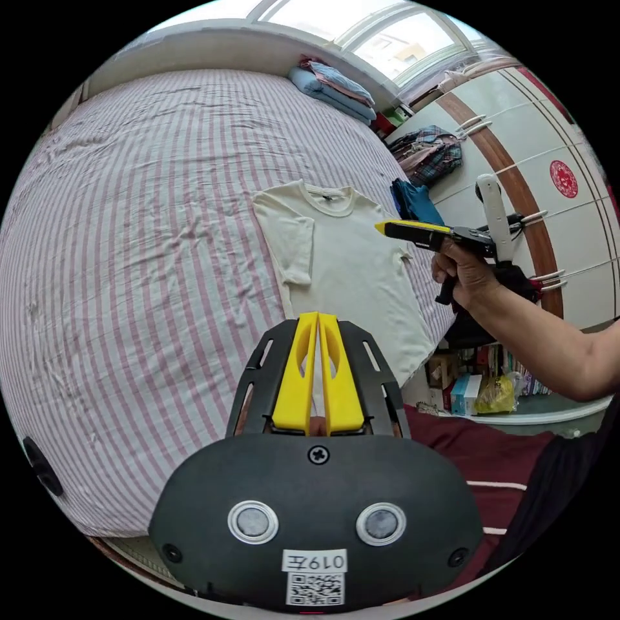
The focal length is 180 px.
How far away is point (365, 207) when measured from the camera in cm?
59.1

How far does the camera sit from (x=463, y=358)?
165.0cm

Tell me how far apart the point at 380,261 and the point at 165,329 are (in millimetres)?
612

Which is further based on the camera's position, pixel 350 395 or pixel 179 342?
pixel 179 342

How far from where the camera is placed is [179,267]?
11.37 inches

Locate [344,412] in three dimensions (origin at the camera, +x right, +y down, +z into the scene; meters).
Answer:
(0.012, 0.038, 0.064)

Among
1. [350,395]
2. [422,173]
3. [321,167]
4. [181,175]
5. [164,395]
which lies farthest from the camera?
[422,173]

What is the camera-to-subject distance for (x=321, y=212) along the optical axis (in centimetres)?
47.3

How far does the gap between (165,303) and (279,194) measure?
0.37 m

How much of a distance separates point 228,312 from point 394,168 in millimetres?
1259

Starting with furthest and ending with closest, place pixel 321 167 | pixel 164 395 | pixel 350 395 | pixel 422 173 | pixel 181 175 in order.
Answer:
pixel 422 173
pixel 321 167
pixel 181 175
pixel 164 395
pixel 350 395

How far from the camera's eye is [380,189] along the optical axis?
0.70 metres

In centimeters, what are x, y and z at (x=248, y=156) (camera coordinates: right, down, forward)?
(-18.5, -45.5, 38.8)

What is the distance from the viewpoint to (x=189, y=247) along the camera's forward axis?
0.30 meters

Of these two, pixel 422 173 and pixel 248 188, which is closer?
pixel 248 188

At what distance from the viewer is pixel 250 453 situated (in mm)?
45

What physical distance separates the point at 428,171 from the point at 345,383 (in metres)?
1.87

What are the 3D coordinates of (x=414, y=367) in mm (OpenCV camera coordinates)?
(352, 183, 557)

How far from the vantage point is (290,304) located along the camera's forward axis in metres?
0.38

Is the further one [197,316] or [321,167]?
[321,167]

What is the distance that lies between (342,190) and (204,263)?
0.51 m

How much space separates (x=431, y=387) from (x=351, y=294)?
6.592 ft

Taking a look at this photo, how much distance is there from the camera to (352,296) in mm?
477
